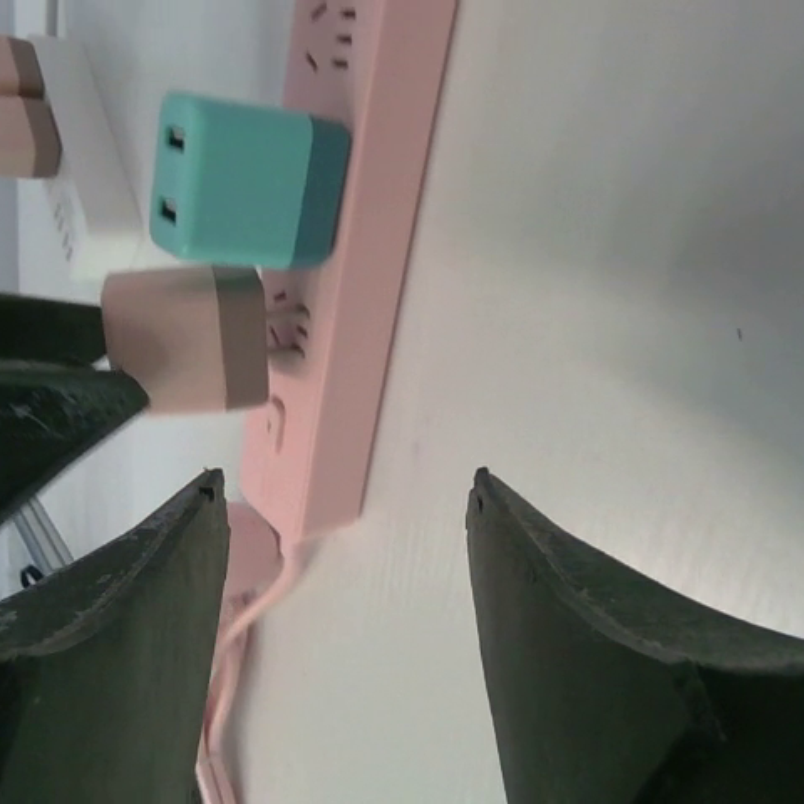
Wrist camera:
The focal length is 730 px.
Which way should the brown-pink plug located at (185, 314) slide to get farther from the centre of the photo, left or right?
left
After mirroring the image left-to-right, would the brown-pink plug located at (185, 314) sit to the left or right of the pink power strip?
right
